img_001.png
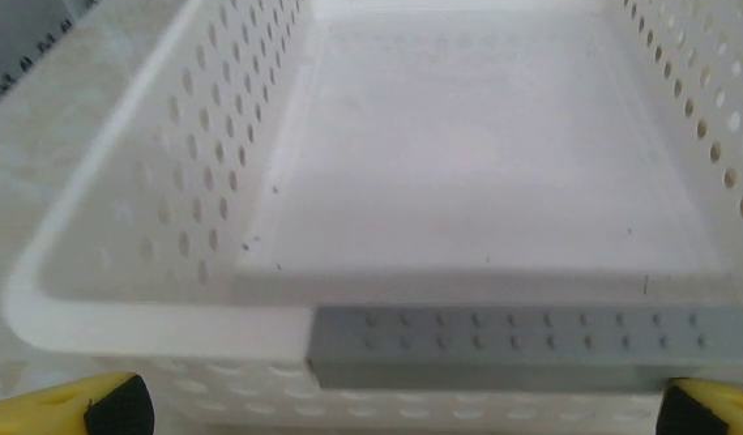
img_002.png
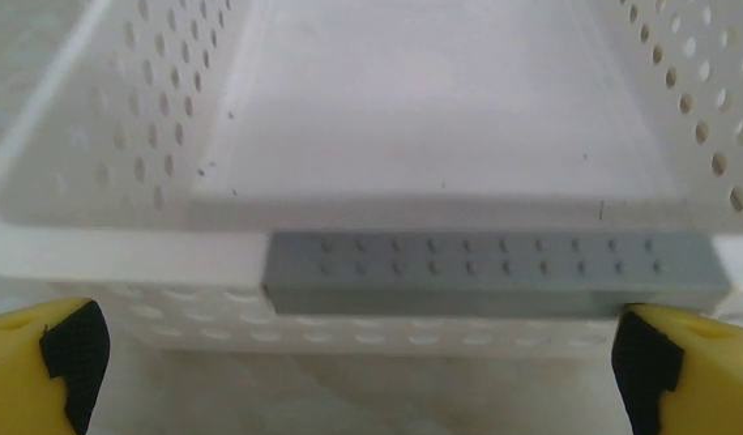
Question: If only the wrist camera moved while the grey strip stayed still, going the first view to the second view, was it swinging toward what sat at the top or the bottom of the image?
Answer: The bottom.

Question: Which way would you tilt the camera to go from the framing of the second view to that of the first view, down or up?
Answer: Up.

